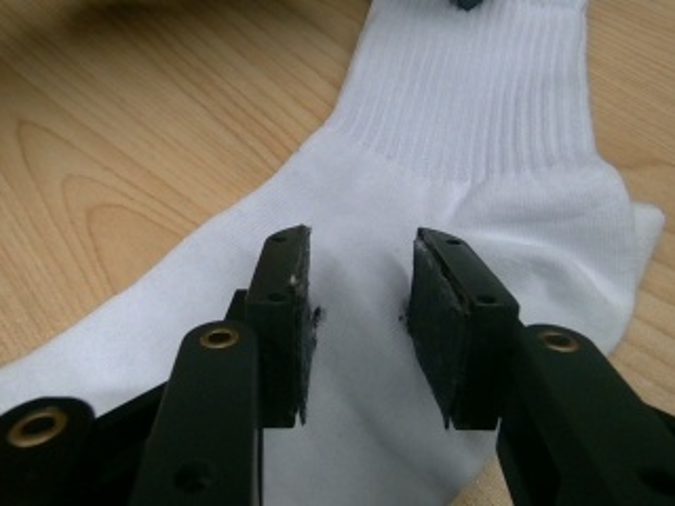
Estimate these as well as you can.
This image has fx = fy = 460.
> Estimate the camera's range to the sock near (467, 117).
I'd say 0.142 metres.
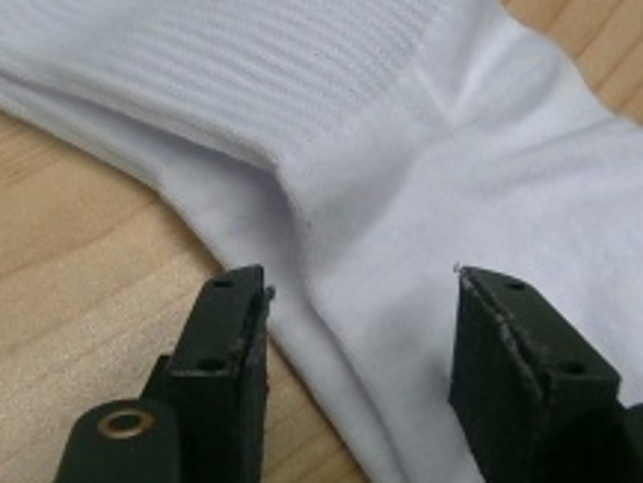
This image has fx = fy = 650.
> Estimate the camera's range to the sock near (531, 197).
I'd say 0.119 metres.
